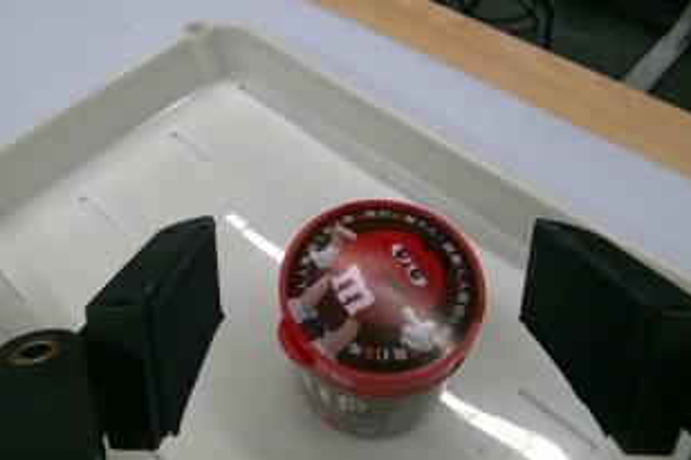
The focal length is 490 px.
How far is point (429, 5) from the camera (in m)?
0.401
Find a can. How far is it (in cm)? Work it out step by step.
Pixel: (380, 270)
Endpoints: (281, 268), (464, 360)
Apparent size = √((464 − 281)² + (360 − 268)²) = 205 px
Actual size ≈ 6.1 cm
Depth = focal length × actual size ÷ apparent size = 490 × 6.1 ÷ 205 = 14.6 cm
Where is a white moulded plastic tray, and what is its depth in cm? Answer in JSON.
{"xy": [223, 133], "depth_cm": 29.1}
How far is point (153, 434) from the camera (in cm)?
7.1
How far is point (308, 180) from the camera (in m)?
0.270
